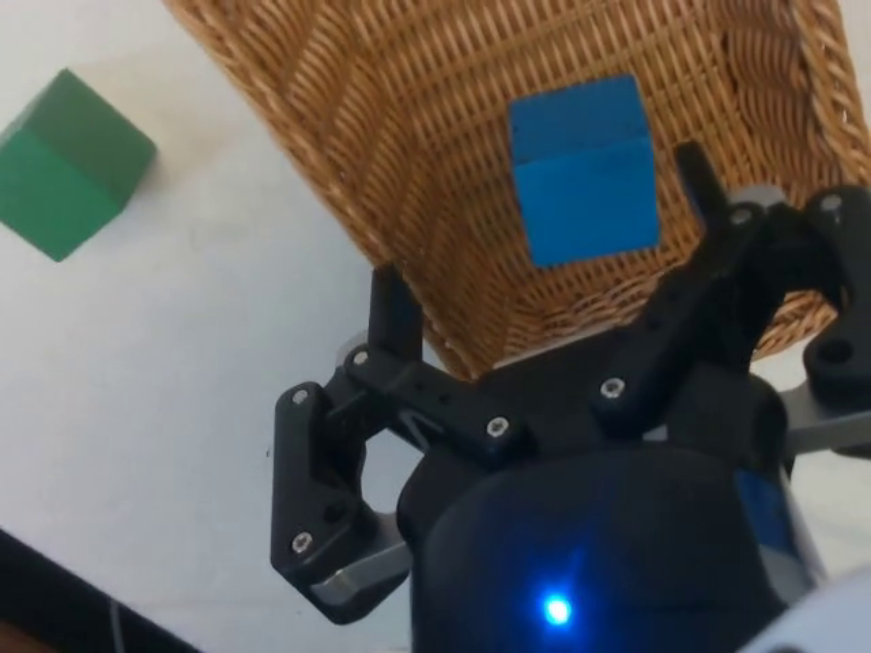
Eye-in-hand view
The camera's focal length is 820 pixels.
Would the blue cube at [581, 148] turn out narrow enough for fingers spreading to 12 cm?
A) Yes B) No
Answer: A) Yes
Which side of the image would the blue cube at [581, 148] move toward on its way to the basket at [385, 95], the left or the right?
A) left B) right
Answer: A) left
